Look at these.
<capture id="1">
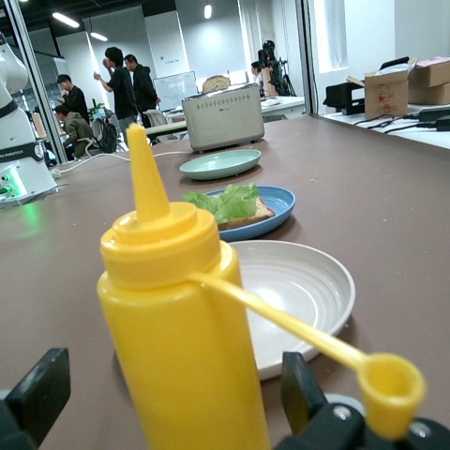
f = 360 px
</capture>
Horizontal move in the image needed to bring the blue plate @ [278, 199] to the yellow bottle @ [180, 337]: left.
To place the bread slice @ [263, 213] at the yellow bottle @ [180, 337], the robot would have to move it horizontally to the left in the image.
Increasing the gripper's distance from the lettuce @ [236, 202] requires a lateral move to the left.
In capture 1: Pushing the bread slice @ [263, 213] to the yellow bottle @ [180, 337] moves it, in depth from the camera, closer
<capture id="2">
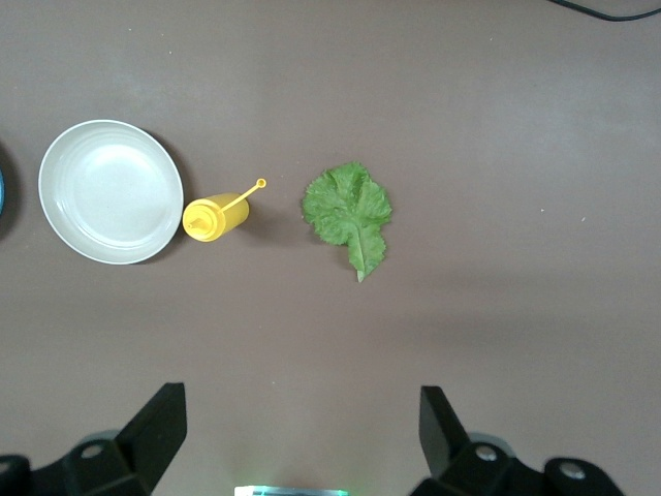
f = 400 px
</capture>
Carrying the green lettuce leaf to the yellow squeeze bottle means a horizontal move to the left in the frame.
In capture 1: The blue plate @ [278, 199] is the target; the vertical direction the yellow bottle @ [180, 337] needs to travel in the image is up.
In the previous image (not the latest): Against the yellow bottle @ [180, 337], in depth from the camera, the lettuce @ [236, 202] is farther.
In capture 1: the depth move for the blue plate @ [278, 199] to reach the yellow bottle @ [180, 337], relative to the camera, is closer
